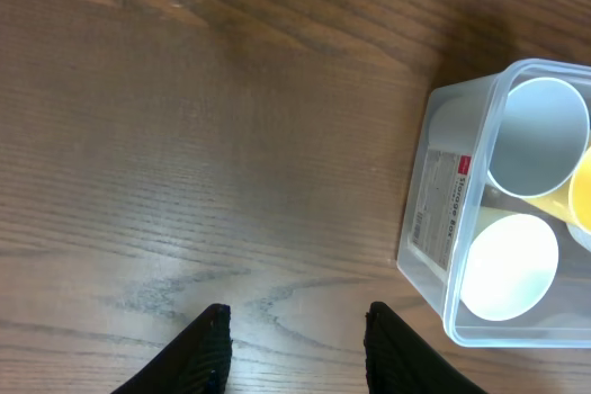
how far r the fingers from the white cup at (x=510, y=268)
[mm] Answer in JSON.
=> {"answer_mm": 215}
is the container at (x=588, y=314) on the gripper's right side
Answer in JSON.
=> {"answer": true}
